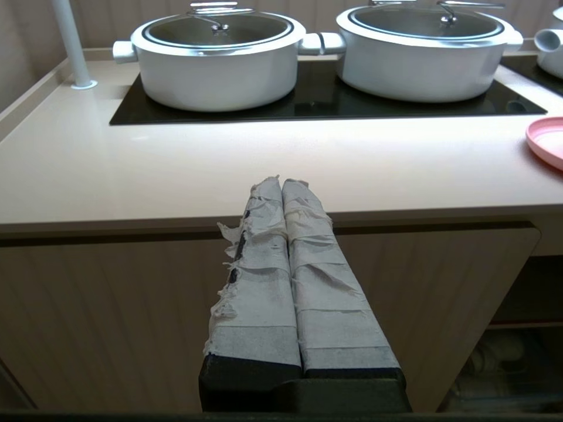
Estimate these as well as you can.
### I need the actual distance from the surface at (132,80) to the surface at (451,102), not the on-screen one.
I'd say 663 millimeters.

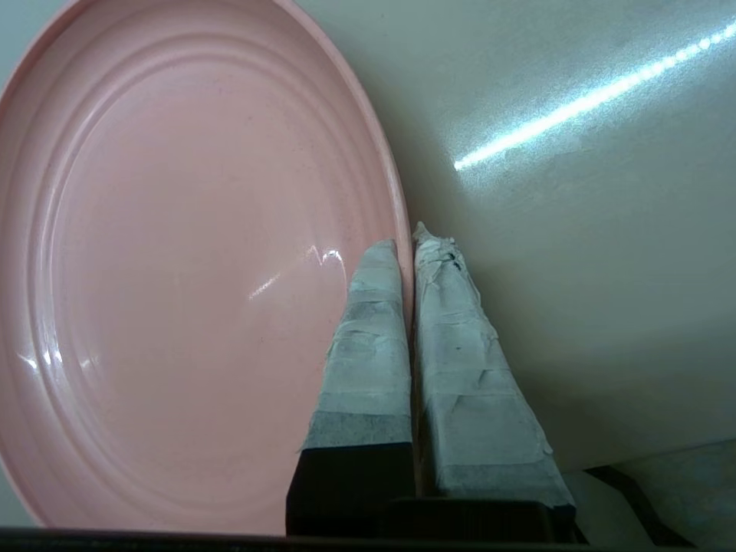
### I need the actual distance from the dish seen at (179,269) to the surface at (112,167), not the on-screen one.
I'd say 50 millimeters.

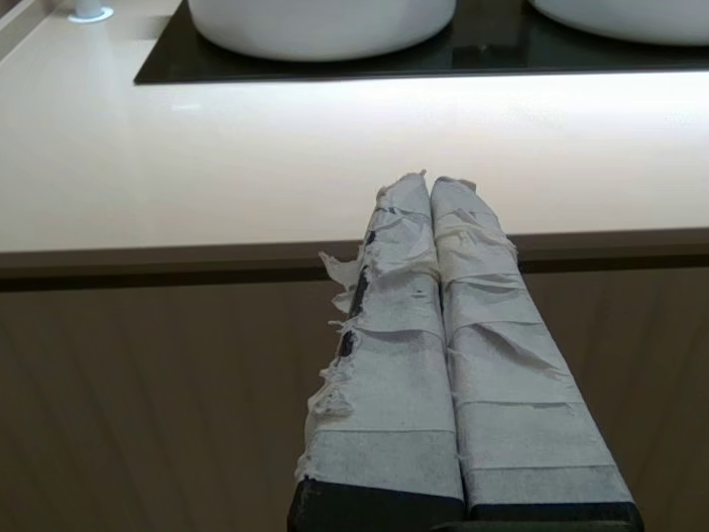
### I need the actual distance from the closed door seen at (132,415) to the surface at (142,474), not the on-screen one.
I'd say 88 millimeters.

